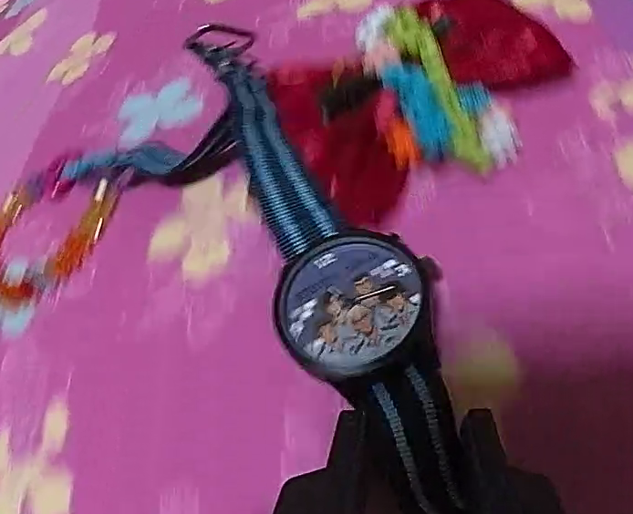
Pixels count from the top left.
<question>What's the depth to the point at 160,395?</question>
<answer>15 cm.</answer>
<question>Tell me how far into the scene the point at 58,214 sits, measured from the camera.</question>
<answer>21 cm.</answer>
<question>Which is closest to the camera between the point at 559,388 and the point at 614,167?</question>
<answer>The point at 559,388.</answer>
